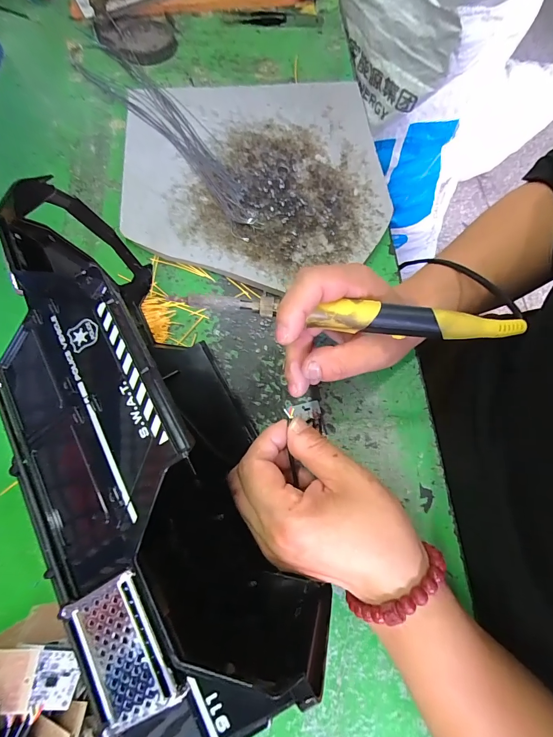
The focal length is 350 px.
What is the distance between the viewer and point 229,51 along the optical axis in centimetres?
43.7

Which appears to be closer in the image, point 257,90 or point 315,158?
point 315,158

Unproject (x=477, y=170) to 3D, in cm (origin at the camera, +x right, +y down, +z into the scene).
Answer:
(68.3, -66.9, 116.4)

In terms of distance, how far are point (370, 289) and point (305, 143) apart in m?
0.241

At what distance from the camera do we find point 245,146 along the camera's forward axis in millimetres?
360

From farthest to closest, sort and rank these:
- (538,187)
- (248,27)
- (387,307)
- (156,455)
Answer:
1. (248,27)
2. (538,187)
3. (387,307)
4. (156,455)

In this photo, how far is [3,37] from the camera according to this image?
43.6cm

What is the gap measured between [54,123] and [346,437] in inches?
17.85

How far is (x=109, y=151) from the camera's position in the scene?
14.68 inches

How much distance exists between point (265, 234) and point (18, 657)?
0.326m

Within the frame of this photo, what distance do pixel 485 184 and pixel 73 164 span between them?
4.714 feet

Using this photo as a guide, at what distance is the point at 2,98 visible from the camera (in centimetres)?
39.2

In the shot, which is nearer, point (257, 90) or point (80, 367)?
point (80, 367)

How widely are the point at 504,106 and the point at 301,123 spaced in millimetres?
992

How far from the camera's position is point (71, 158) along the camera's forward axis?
37.1cm

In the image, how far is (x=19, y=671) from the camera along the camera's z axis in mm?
178

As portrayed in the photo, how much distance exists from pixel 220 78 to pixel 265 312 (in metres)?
0.379

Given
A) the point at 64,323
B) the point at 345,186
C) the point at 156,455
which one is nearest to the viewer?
the point at 156,455

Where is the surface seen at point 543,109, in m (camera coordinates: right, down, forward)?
(0.767, -0.743, 0.979)

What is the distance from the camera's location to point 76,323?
171 mm

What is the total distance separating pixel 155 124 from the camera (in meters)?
0.371

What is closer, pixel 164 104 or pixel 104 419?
pixel 104 419

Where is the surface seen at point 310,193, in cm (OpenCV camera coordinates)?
(3.3, -16.9, 33.8)
